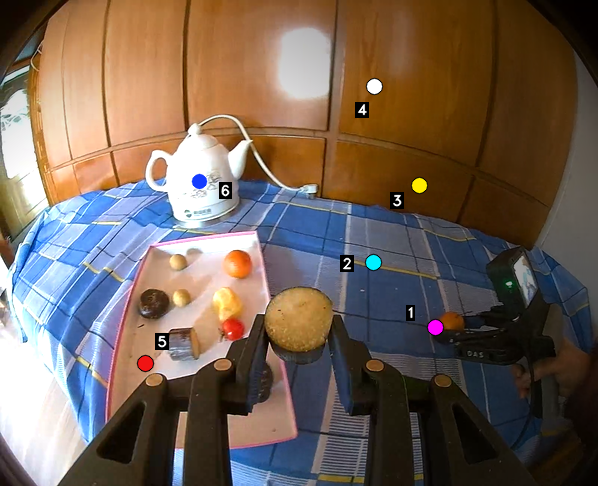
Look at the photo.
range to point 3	0.495 m
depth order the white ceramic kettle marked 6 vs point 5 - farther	the white ceramic kettle marked 6
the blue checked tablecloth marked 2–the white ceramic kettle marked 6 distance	0.339 m
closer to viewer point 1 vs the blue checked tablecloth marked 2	point 1
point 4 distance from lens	0.369 m
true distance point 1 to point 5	0.381 m
